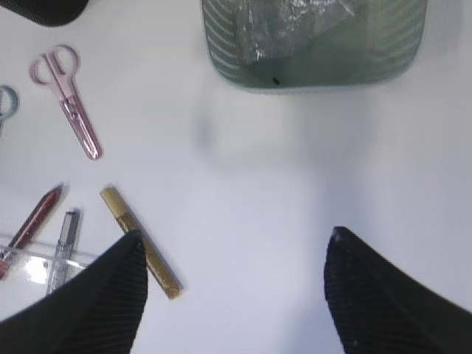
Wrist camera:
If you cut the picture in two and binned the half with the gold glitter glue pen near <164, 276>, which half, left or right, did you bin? left
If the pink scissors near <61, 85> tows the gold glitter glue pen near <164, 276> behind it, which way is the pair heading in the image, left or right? left
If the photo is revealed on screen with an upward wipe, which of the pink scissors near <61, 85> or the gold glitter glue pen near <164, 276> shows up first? the gold glitter glue pen
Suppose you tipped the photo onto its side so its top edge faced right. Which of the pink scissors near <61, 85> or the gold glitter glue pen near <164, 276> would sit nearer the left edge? the gold glitter glue pen
